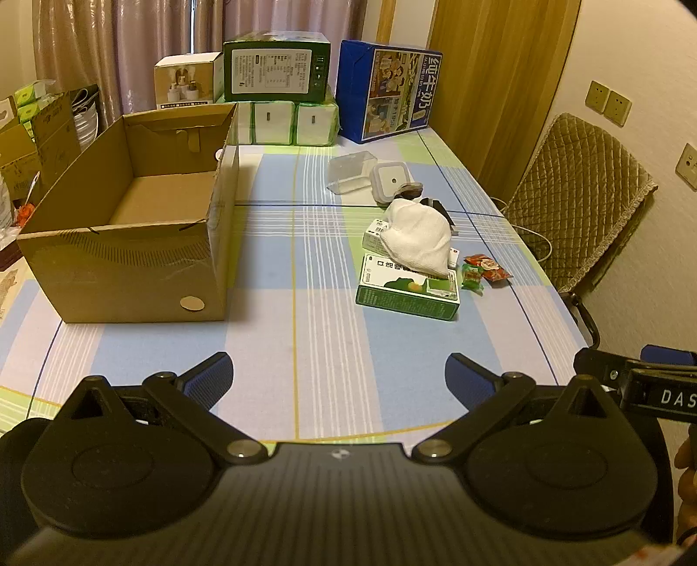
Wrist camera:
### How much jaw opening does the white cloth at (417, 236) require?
Somewhere near 0.076 m.

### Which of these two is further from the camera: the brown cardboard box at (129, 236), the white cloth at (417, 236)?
The white cloth, by depth.

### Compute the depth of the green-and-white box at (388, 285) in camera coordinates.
The camera is 0.352 m from the green-and-white box at (388, 285).

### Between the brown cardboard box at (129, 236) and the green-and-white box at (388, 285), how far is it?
Approximately 0.262 m.

